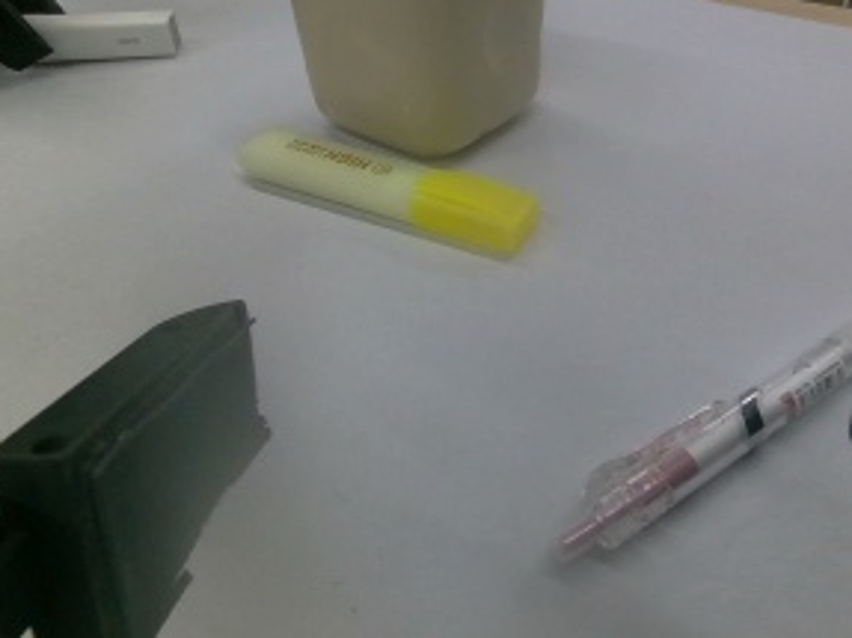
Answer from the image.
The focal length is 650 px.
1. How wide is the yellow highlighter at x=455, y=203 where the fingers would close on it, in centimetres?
2.1 cm
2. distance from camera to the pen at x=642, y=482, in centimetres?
14.5 cm
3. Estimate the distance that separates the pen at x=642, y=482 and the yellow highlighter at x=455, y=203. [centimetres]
11.2 cm
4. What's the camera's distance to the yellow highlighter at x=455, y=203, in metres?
0.218 m
